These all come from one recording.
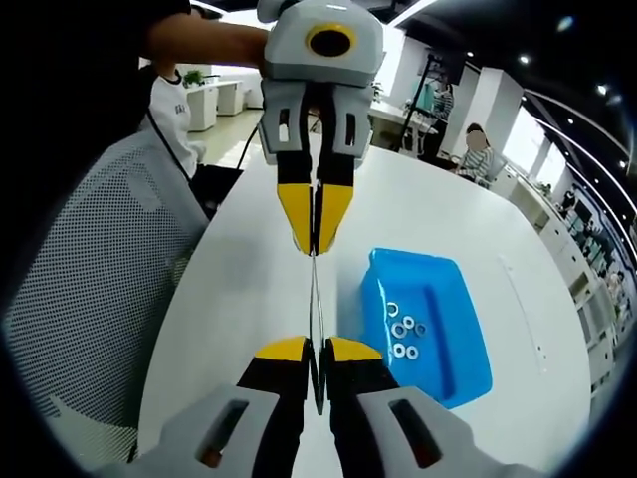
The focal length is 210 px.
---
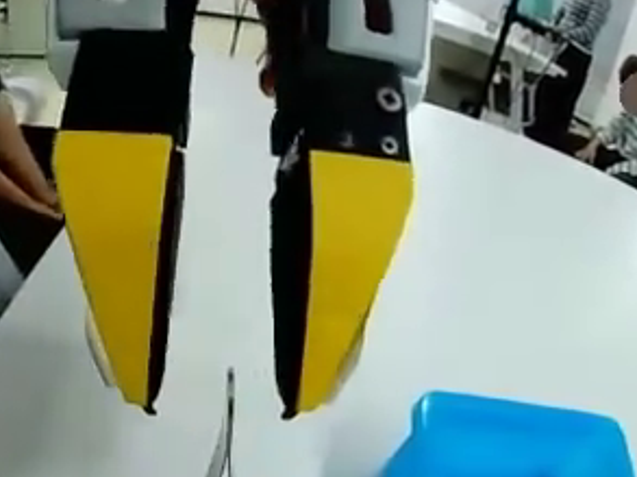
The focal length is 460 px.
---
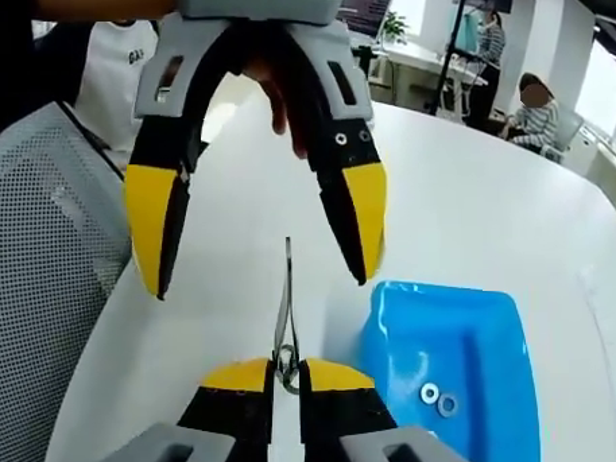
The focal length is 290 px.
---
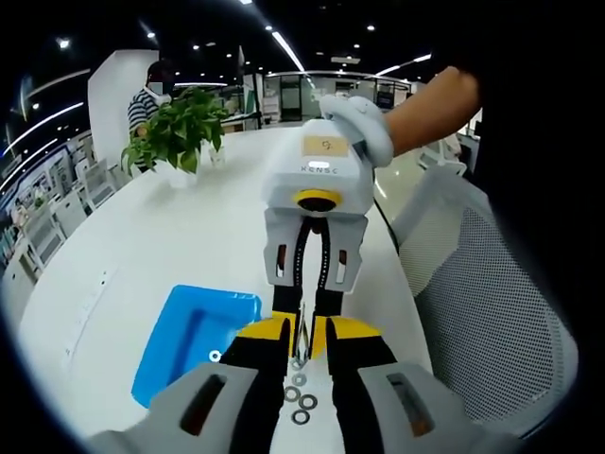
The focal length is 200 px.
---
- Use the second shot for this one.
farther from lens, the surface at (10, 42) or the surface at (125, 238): The surface at (10, 42)
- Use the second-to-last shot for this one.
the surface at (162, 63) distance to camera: 9.5 cm
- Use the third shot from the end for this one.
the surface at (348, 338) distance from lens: 8.3 cm
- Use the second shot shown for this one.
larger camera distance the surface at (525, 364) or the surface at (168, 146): The surface at (525, 364)
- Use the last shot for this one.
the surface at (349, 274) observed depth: 15.5 cm
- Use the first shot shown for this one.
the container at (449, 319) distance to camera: 20.6 cm
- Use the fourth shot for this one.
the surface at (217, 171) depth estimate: 70.0 cm
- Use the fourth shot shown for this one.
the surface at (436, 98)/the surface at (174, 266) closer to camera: The surface at (436, 98)
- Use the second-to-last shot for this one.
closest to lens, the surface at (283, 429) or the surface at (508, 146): The surface at (283, 429)
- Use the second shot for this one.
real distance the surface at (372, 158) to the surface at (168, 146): 3.7 cm
